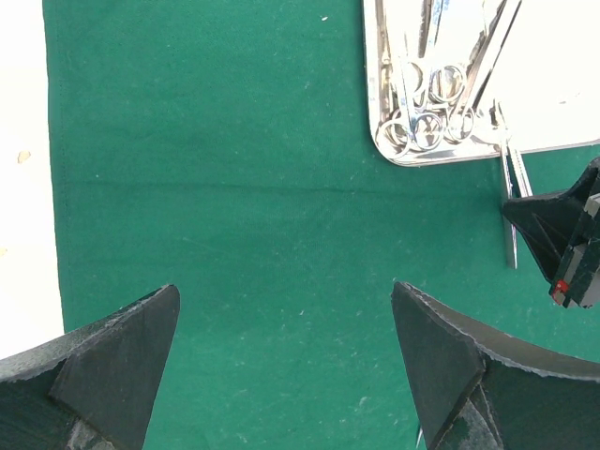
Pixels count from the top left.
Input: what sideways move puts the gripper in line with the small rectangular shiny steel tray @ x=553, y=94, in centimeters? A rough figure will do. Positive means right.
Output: 22
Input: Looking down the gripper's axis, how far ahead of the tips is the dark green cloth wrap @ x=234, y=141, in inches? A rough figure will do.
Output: 5
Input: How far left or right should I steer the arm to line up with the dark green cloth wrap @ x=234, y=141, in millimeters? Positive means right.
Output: -39
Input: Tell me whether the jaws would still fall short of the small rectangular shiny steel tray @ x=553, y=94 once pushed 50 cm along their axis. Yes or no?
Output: no
